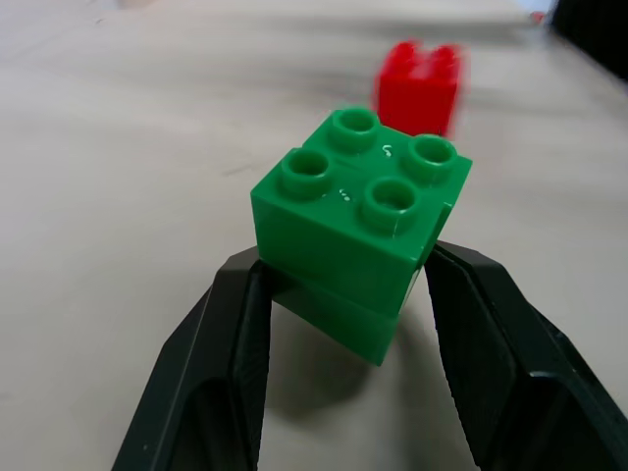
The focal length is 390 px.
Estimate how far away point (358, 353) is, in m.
0.088
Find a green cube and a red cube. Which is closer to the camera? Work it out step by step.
Green cube: at (351, 210), depth ≈ 7.4 cm
Red cube: at (417, 83), depth ≈ 14.7 cm
Compare the depths: 7.4 < 14.7
Answer: green cube
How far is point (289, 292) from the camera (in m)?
0.087
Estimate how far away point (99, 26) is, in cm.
30.5
